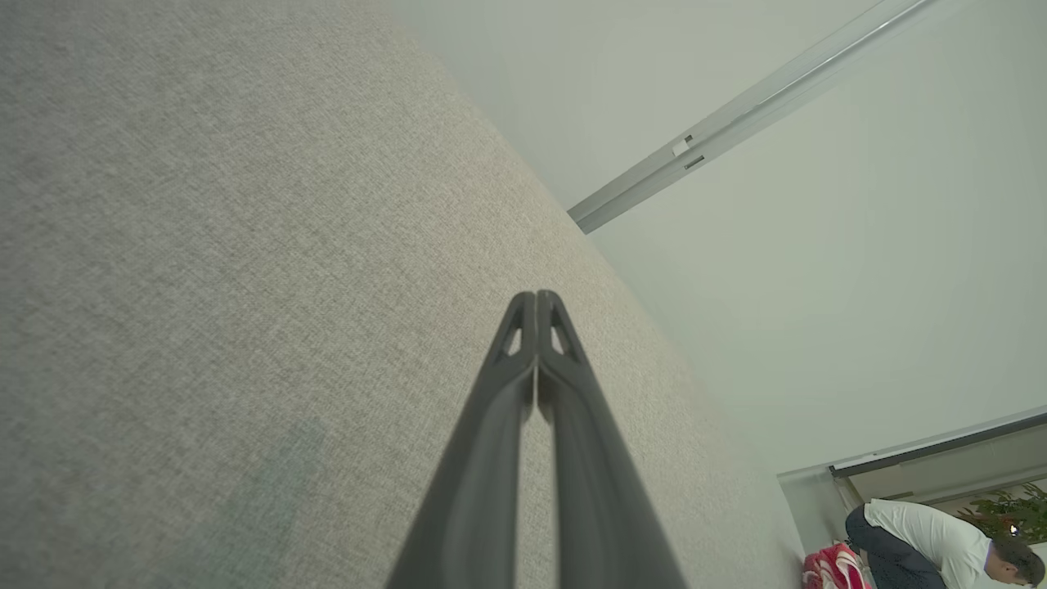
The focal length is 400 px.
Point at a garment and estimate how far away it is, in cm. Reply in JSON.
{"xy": [831, 568], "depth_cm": 43.8}
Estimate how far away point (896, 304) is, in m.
0.76
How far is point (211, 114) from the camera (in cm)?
16.5
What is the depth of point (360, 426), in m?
0.15
